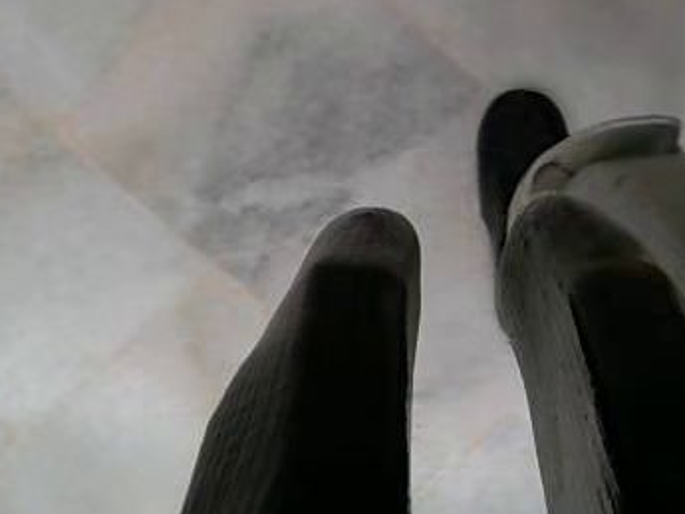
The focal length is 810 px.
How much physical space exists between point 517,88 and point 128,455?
0.447 meters

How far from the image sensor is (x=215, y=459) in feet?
0.220

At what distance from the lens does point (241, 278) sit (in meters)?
0.670

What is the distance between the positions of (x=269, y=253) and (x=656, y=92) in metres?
0.328

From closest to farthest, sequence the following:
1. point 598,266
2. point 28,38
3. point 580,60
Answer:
point 598,266
point 580,60
point 28,38

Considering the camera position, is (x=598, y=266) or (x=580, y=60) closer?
(x=598, y=266)

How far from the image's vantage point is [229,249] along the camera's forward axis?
667 millimetres

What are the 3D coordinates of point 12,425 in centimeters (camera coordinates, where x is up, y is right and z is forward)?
(-14.3, -28.1, 73.1)

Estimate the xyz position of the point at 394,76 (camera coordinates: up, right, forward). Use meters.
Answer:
(0.140, 0.040, 0.617)

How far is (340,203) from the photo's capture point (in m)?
0.644

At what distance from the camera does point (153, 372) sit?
701 millimetres

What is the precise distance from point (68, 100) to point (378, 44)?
0.255 m

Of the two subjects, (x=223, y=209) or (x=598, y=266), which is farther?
(x=223, y=209)

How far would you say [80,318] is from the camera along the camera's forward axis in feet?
2.298

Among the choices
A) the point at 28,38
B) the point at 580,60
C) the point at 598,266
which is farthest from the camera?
the point at 28,38

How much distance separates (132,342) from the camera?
698mm

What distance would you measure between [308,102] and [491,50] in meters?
0.147

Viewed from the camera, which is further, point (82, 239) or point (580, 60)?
point (82, 239)

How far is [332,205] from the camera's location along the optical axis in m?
0.645

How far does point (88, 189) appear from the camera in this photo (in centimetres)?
67.5

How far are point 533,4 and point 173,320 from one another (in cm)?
38.4

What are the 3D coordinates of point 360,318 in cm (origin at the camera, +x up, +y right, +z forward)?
(-0.5, 0.2, 7.2)

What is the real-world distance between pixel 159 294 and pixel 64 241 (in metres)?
0.091
